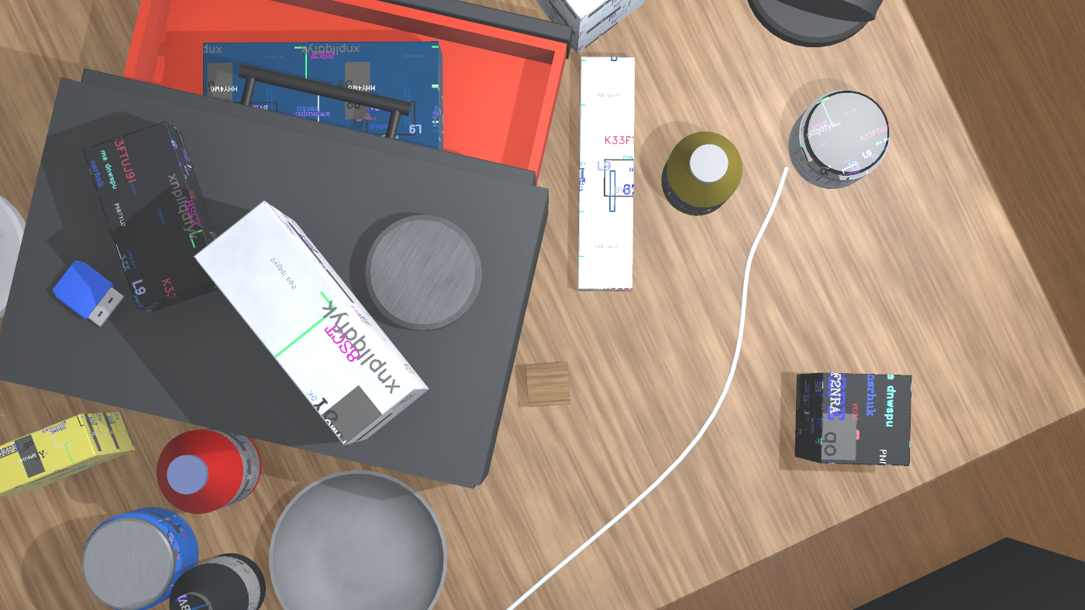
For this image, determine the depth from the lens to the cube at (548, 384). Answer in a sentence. The cube at (548, 384) appears at a camera distance of 1.97 m.
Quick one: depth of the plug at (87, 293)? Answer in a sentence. The plug at (87, 293) lies at roughly 1.75 m from the camera.
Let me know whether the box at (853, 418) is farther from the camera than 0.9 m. Yep.
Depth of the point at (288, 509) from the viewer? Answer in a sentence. From the lens, the point at (288, 509) is about 1.96 m away.
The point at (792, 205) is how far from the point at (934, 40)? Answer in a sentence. A string stretched from the point at (934, 40) to the point at (792, 205) would measure 0.94 m.
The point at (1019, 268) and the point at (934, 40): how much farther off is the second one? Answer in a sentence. Along the optical axis, the point at (934, 40) is offset behind the point at (1019, 268) by 0.87 m.
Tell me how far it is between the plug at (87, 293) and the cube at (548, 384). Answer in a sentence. Measured point to point, the plug at (87, 293) and the cube at (548, 384) are 0.41 m apart.
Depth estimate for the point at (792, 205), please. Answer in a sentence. Seen from the camera, the point at (792, 205) lies at a depth of 2.01 m.
